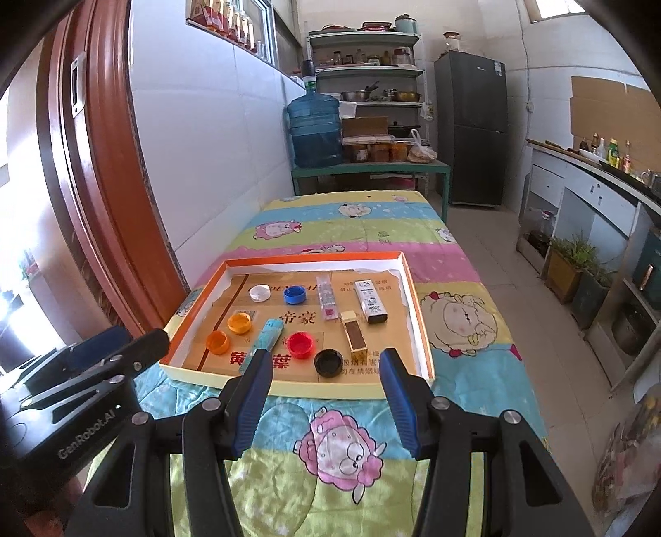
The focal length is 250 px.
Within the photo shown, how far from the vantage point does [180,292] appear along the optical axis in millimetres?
400

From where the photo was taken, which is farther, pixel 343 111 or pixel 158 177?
pixel 343 111

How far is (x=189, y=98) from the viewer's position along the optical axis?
348mm

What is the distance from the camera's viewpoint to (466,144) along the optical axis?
1.673 metres

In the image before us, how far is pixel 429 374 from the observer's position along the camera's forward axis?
21.6 centimetres

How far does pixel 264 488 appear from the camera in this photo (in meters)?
0.163

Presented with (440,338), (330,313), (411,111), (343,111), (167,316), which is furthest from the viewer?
(411,111)

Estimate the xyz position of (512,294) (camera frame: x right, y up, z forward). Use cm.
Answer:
(94.4, -3.2, 105.0)

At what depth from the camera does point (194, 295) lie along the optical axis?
1.308 feet

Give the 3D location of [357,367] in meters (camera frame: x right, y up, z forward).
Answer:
(0.032, -0.084, 0.260)

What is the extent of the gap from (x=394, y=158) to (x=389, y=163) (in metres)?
0.069

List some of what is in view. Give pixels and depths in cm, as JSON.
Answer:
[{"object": "tray", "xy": [414, 307], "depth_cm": 29.8}, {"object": "black cap", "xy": [328, 363], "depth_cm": 26.3}, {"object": "tiled wall", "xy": [215, 165], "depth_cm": 49.6}, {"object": "quilt-covered worktop", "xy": [330, 475], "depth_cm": 17.1}]

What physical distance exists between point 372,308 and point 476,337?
139mm

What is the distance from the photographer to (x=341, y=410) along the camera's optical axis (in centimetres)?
22.2

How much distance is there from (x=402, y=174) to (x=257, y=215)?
1.611 m

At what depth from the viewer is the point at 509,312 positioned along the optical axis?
96.9 centimetres

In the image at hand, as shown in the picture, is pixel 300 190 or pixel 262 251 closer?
pixel 262 251

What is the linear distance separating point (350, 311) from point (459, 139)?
7.083 ft
